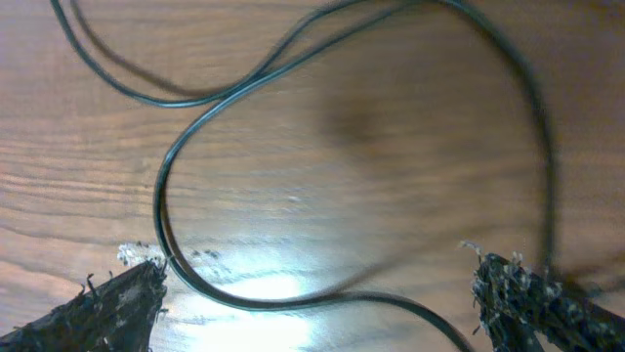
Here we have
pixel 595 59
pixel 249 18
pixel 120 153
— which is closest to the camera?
pixel 595 59

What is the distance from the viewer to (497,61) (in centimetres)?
15.3

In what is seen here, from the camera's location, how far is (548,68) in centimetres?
14.8

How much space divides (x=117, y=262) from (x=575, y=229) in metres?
0.263

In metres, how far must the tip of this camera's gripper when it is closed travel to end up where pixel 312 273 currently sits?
0.087

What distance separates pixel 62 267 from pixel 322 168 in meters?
0.197

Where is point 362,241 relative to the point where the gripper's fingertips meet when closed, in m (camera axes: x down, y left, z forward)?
(0.001, -0.029, 0.077)

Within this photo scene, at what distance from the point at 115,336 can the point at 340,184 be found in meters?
0.118

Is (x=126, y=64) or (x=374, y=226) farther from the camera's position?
(x=126, y=64)

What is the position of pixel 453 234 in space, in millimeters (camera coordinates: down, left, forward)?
(31, -74, 162)

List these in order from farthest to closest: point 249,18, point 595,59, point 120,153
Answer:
1. point 120,153
2. point 249,18
3. point 595,59

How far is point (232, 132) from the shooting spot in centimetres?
18.5

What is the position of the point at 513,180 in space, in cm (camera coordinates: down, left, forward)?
(0.3, -10.0, 15.4)

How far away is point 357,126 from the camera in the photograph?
169 mm

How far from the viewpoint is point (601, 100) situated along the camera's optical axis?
0.474ft

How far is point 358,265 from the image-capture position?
6.81 inches

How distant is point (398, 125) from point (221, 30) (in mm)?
115

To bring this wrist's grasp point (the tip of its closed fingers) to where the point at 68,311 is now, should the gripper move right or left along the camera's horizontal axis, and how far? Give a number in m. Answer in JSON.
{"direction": "left", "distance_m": 0.053}

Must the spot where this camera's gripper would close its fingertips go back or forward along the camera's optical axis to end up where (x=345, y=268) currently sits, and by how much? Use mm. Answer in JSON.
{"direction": "forward", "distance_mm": 80}

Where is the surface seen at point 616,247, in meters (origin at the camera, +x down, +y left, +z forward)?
(0.034, -0.143, 0.146)

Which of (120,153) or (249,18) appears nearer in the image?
(249,18)

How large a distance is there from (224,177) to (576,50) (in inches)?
7.43

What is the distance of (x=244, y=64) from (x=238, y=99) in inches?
0.79

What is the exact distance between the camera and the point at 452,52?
15.7cm

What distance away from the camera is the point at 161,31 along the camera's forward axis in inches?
7.51

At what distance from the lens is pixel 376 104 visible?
0.166 m

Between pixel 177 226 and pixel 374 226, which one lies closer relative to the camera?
pixel 374 226
